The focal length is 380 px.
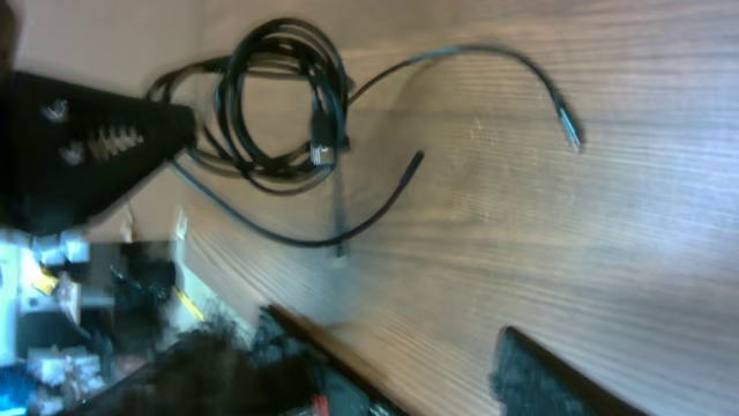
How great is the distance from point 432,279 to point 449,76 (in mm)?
188

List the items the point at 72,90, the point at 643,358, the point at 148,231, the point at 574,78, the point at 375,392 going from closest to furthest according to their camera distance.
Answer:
the point at 72,90 < the point at 643,358 < the point at 574,78 < the point at 375,392 < the point at 148,231

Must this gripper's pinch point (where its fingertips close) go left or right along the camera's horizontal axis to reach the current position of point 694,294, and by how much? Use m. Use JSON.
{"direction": "right", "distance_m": 0.194}

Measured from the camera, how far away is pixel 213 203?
742 millimetres

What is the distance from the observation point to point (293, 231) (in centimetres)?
52.7

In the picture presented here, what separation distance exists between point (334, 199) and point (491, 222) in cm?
20.9

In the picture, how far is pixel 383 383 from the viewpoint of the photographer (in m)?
0.399

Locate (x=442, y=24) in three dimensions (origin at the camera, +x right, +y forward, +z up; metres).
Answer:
(0.072, 0.349, 0.170)

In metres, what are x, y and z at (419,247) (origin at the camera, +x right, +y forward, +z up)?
(0.052, 0.367, -0.041)

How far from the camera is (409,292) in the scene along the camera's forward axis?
375mm

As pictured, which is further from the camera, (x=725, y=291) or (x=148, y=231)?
(x=148, y=231)

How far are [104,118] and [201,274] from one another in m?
0.661

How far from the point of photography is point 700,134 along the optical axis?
0.714 ft

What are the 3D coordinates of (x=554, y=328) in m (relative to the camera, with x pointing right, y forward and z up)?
(0.139, 0.275, -0.091)

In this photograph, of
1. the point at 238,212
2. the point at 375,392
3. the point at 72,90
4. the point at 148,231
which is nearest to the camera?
the point at 72,90

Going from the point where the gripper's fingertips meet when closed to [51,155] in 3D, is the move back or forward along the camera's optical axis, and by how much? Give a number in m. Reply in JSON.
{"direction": "forward", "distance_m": 0.078}

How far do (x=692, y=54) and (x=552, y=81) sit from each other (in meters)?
0.079

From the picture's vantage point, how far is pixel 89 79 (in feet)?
2.319

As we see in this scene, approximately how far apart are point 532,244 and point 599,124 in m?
0.097

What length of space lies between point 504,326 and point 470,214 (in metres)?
0.096

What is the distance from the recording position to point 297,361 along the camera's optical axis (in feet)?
1.441

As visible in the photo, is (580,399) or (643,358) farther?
(643,358)

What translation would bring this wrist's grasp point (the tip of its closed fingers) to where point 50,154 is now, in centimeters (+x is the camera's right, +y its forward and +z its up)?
(-14.7, 7.8, 5.9)

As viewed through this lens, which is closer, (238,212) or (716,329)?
(716,329)

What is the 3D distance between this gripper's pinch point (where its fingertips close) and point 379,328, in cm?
32.6

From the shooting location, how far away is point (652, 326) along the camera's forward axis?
0.763 ft

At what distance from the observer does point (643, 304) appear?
0.236 metres
